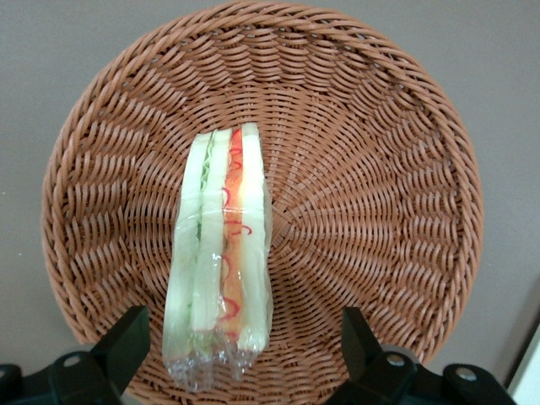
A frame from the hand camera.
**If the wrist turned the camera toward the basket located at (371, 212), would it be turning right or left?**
Right

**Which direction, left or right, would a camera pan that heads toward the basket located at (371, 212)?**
Right

